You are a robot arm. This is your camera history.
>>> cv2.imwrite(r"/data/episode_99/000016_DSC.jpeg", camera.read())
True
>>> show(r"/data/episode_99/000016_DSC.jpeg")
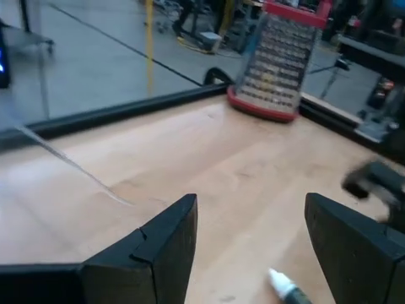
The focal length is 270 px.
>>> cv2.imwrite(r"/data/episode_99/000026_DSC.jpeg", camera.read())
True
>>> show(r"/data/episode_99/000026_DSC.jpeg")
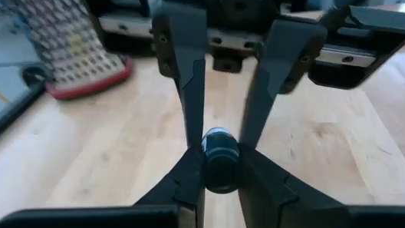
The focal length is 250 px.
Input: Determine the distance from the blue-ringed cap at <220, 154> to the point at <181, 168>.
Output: 19 mm.
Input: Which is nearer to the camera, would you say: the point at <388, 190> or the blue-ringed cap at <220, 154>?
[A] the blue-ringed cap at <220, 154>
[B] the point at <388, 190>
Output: [A]
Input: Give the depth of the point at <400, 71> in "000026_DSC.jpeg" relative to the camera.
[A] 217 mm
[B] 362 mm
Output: [B]
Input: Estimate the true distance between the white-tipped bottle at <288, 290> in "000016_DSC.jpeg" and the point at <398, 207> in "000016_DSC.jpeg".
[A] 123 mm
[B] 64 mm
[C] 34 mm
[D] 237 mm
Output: [A]
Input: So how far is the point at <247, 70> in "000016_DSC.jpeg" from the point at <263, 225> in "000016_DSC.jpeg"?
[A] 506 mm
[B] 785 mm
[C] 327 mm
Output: [C]
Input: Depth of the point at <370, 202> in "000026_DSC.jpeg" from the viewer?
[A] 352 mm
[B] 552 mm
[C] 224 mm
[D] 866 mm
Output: [C]
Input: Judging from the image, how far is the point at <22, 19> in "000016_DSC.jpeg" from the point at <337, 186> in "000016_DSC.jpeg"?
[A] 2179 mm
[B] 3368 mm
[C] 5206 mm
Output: [B]
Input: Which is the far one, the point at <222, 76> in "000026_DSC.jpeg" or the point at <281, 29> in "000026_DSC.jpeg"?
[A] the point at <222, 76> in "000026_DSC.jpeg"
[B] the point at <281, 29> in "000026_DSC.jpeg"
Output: [A]
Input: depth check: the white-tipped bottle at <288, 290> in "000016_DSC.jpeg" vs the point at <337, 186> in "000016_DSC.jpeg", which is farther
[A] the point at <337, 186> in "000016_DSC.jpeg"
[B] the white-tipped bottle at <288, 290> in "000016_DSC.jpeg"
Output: [A]
